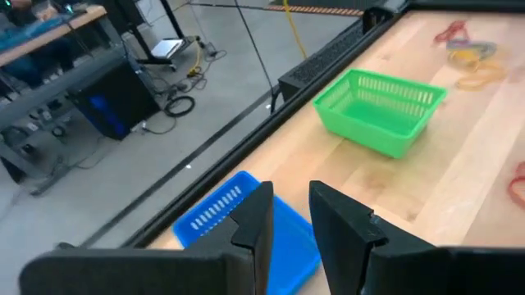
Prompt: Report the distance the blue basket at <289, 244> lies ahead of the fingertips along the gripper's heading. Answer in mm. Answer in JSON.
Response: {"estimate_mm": 164}

